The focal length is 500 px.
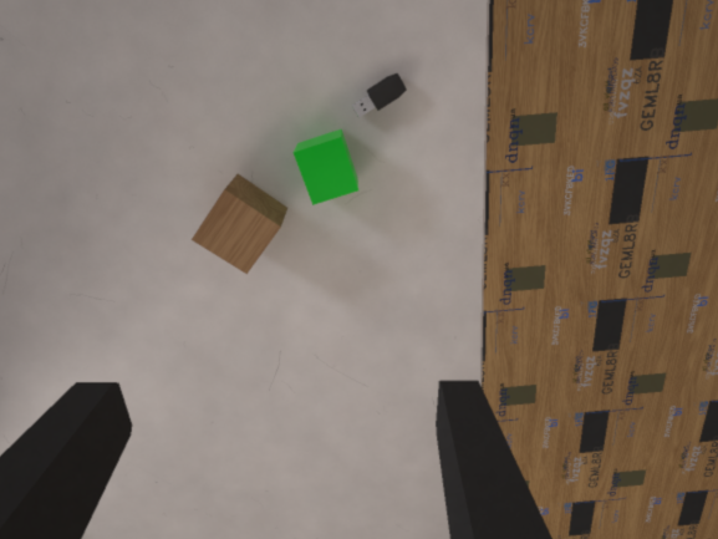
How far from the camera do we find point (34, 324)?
1.217 ft

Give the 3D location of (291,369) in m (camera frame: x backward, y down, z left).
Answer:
(-0.392, 0.078, 0.052)

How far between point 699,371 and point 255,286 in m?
1.58

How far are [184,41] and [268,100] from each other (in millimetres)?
56

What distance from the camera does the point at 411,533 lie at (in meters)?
0.47

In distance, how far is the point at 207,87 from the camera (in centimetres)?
30.7

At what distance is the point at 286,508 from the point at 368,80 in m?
0.37

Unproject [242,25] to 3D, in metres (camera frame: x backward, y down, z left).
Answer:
(-0.293, -0.141, 0.068)

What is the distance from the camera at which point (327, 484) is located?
44.4 cm

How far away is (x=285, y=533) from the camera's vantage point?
46.8 cm

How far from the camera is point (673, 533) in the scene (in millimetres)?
1760

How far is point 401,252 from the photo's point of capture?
354 millimetres

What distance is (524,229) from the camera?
1.27 m

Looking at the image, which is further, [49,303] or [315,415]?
[315,415]

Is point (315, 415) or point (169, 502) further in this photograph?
point (169, 502)

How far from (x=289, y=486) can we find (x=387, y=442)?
98 millimetres

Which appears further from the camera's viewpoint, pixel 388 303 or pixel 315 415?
pixel 315 415
